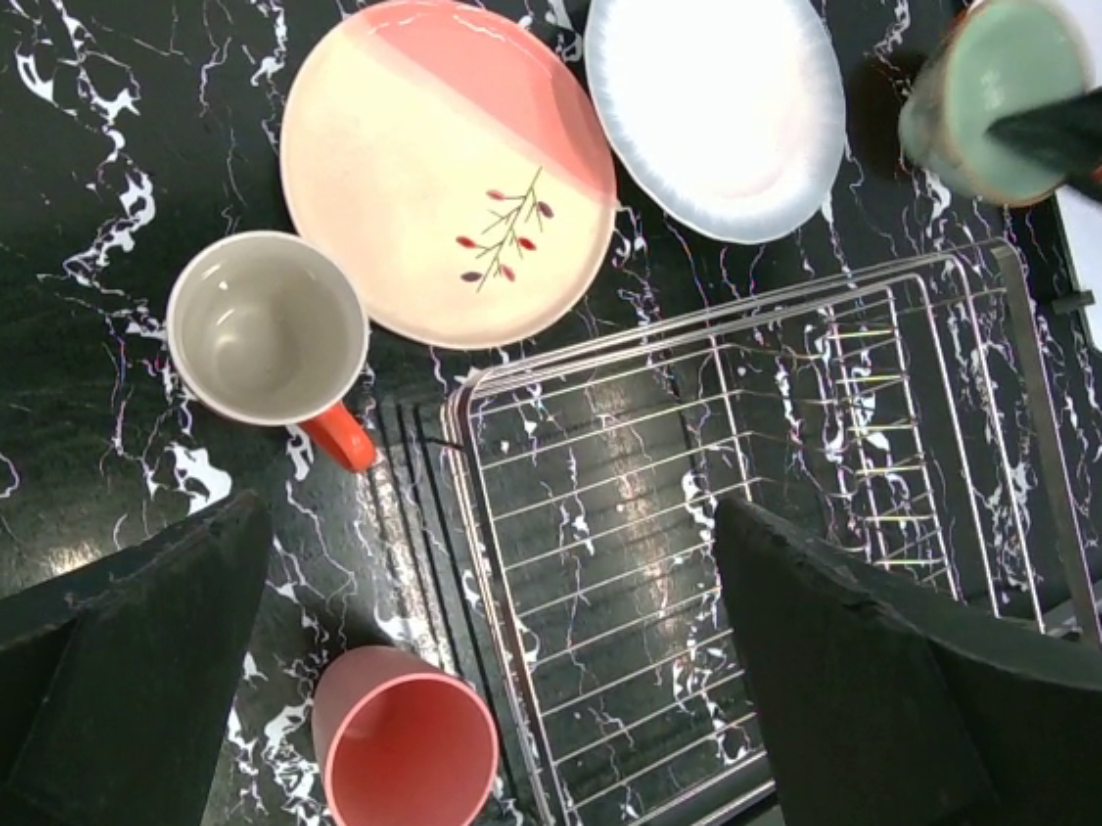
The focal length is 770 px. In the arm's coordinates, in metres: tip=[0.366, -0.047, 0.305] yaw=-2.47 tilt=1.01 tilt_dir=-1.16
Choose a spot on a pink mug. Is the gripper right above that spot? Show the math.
Pink mug: at (404, 731)
Going straight down, the gripper lands at: (293, 482)
Error right in the picture ≈ 0.059 m
Error up in the picture ≈ -0.132 m
Picture right, in the arm's axes = (cos(yaw), sin(yaw)) = (cos(-2.47), sin(-2.47)) = (-0.783, -0.622)
Picture up, in the arm's axes = (-sin(yaw), cos(yaw)) = (0.622, -0.783)
Move = error right · picture right + error up · picture up = 0.059 · (-0.783, -0.622) + (-0.132) · (0.622, -0.783) = (-0.128, 0.067) m
Target = tip + move = (0.366, -0.047) + (-0.128, 0.067) = (0.238, 0.020) m
Length of the move = √((-0.128)² + 0.067²) = 0.144 m
Lined up (within 0.02 m)? 0.144 ≥ 0.02, so no
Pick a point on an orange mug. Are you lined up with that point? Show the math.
Orange mug: at (269, 329)
Going straight down, the gripper lands at: (293, 482)
Error right in the picture ≈ -0.019 m
Error up in the picture ≈ 0.081 m
Picture right, in the arm's axes = (cos(yaw), sin(yaw)) = (cos(-2.47), sin(-2.47)) = (-0.783, -0.622)
Picture up, in the arm's axes = (-sin(yaw), cos(yaw)) = (0.622, -0.783)
Move = error right · picture right + error up · picture up = -0.019 · (-0.783, -0.622) + 0.081 · (0.622, -0.783) = (0.065, -0.052) m
Target = tip + move = (0.366, -0.047) + (0.065, -0.052) = (0.431, -0.099) m
Length of the move = √(0.065² + (-0.052)²) = 0.083 m
Lined up (within 0.02 m)? 0.083 ≥ 0.02, so no
